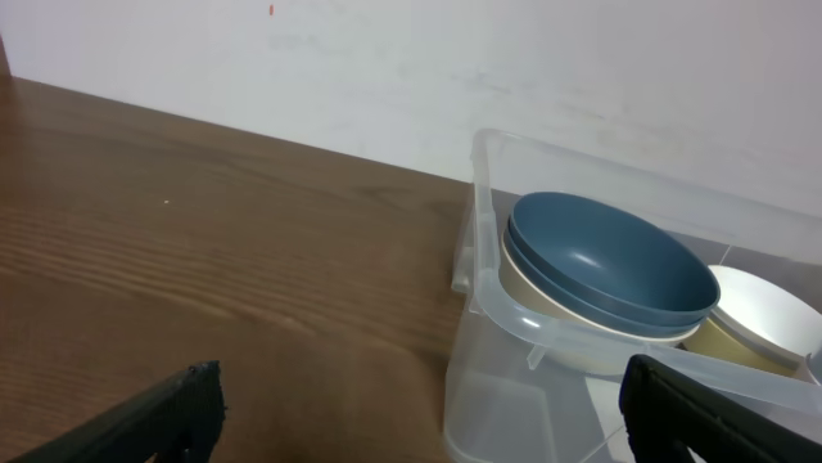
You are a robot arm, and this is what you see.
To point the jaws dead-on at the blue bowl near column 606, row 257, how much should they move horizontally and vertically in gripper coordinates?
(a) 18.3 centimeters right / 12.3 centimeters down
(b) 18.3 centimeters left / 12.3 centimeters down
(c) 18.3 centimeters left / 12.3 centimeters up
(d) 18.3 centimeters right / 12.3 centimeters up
a
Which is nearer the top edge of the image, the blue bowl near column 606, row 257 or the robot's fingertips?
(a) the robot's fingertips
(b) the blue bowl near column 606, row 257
b
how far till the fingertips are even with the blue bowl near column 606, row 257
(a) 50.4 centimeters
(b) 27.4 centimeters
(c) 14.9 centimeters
b
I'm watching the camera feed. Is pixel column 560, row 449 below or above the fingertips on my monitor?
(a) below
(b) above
a
